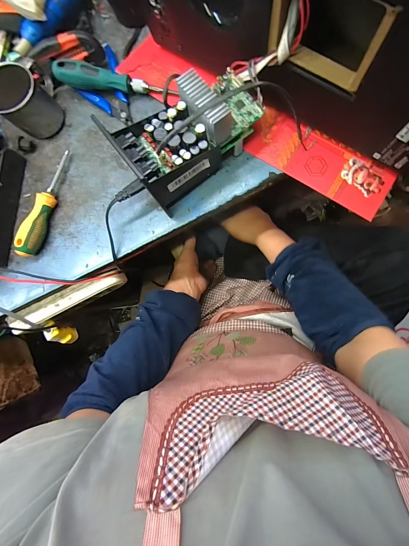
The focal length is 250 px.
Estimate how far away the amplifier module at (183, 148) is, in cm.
30.9
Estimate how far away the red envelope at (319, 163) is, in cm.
34.7
